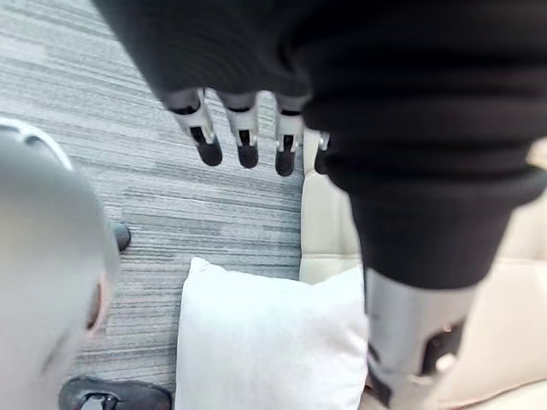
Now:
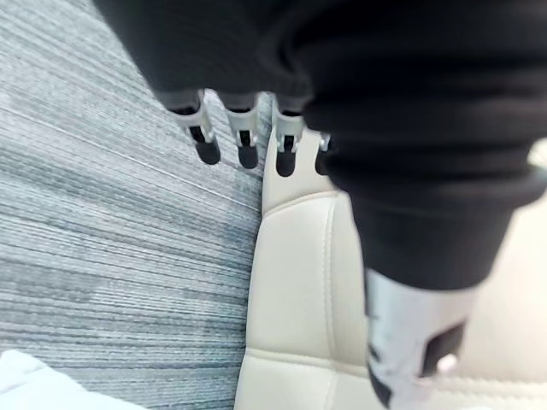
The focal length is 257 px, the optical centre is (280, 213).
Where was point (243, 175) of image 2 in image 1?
hidden
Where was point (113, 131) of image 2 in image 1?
hidden
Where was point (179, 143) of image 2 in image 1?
hidden
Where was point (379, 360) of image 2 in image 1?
on the gripper
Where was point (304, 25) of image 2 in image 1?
on the gripper
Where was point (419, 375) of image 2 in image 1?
on the gripper
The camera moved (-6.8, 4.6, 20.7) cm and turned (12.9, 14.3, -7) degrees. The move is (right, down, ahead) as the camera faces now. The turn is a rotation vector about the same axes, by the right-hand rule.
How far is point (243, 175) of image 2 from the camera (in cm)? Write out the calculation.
Match in image 1: hidden, so can't triangulate
Depth by eye ≈ 43.1 cm
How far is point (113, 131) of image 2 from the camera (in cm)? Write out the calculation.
Match in image 1: hidden, so can't triangulate
Depth by eye ≈ 31.7 cm
